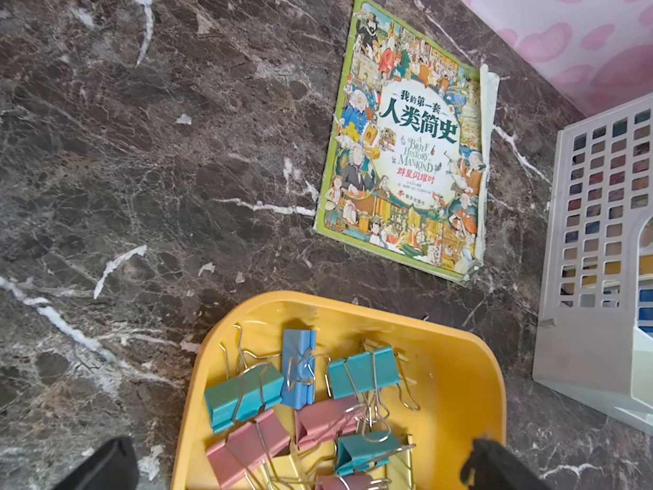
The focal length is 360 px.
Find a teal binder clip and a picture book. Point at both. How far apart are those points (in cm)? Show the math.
Teal binder clip: pixel (363, 452), depth ~ 26.2 cm
Picture book: pixel (406, 173), depth ~ 33.8 cm
Difference across the image ~ 21.7 cm
Depth difference = 33.8 - 26.2 = 7.6 cm
Straight-line distance = sqrt(difference across the image**2 + depth difference**2) = sqrt(21.7**2 + 7.6**2) = 23.0 cm
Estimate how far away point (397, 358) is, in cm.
30.9
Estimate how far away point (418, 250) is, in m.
0.330
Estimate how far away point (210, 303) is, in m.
0.249
